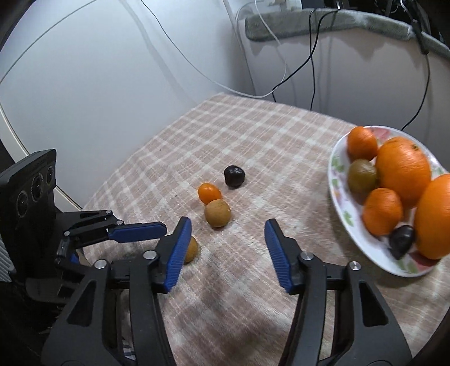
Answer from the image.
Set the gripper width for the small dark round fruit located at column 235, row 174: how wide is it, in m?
0.023 m

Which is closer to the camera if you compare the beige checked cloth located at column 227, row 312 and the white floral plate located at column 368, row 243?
the white floral plate

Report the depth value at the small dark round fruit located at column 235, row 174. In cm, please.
19.5 cm

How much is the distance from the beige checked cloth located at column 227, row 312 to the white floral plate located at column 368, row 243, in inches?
4.9 in

